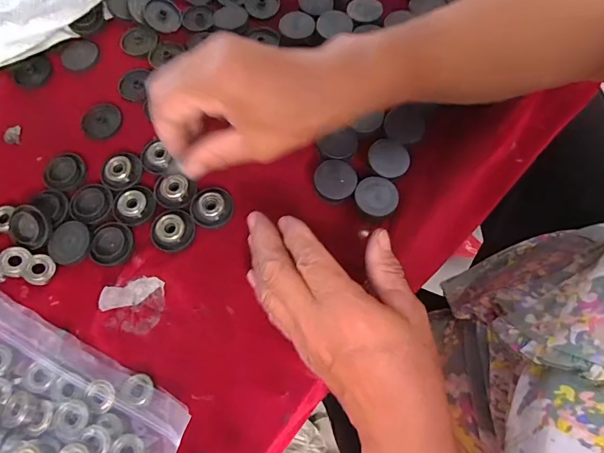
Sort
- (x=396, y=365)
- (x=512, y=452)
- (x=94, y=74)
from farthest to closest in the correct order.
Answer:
1. (x=94, y=74)
2. (x=512, y=452)
3. (x=396, y=365)

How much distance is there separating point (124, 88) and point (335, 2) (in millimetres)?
210

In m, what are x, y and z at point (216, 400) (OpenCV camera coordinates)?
(-0.057, 0.117, 0.266)

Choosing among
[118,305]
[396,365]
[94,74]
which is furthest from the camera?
[94,74]

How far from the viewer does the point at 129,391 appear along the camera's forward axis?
262 mm

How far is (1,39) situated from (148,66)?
0.379 feet

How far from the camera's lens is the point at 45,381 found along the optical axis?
0.263 m

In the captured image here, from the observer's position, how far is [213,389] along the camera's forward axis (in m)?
0.269

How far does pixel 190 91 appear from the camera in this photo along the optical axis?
0.222 m

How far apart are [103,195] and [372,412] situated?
0.253 meters

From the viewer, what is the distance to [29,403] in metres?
0.256

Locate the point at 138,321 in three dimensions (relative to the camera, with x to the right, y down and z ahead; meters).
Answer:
(-0.117, 0.068, 0.285)

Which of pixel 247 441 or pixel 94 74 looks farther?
pixel 94 74

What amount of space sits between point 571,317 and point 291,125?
21.1 cm

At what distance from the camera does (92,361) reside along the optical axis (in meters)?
0.271

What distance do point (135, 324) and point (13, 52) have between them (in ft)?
0.855

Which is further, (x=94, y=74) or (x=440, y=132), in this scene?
(x=94, y=74)

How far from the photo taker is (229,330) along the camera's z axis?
28.1 cm

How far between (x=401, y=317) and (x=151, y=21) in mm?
344

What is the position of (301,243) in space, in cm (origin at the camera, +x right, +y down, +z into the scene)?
(0.0, 1.1, 24.6)

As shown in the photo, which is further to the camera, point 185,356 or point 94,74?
point 94,74

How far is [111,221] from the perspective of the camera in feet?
1.005

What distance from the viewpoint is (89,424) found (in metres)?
0.251
